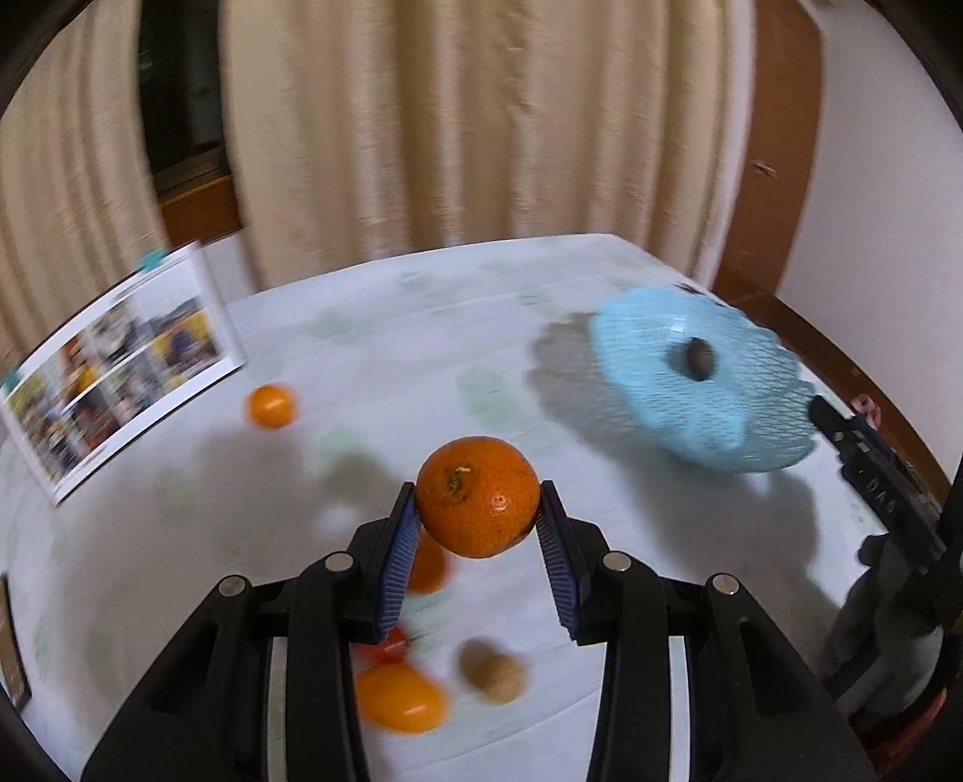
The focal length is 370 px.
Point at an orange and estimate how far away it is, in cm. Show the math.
Pixel: (476, 489)
Edge pixels: (426, 530), (527, 462)
Size in the image = √((527 − 426)² + (530 − 462)²) = 122 px
True size ≈ 3.6 cm
Distance from the camera = focal length × true size / size in the image = 370 × 3.6 / 122 = 10.9 cm
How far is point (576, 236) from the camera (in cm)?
54.1
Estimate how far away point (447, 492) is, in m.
0.10
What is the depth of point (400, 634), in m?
0.15
